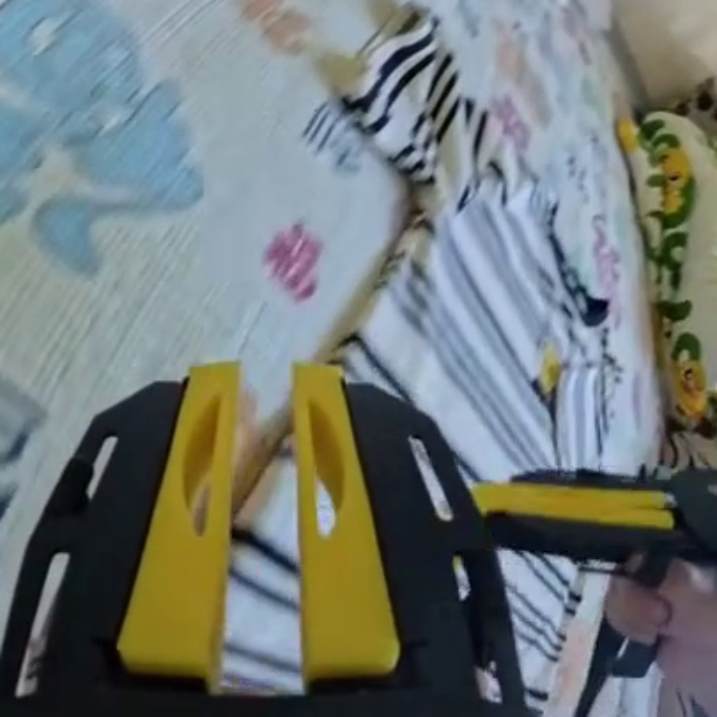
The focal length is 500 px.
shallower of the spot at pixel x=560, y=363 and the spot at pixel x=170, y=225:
the spot at pixel x=170, y=225
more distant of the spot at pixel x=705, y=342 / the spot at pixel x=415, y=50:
the spot at pixel x=705, y=342
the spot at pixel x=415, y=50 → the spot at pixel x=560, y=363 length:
0.41 metres
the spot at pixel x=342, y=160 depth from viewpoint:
0.36 metres
